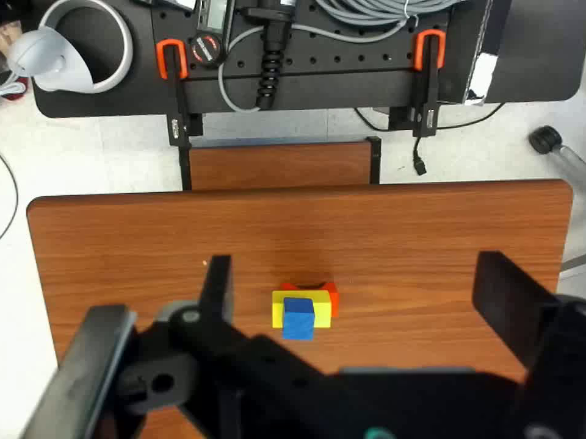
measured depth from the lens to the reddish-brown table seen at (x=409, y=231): 50.6 cm.
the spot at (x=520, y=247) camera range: 51.8 cm.
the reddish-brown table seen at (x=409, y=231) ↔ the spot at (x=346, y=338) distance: 15.3 cm.
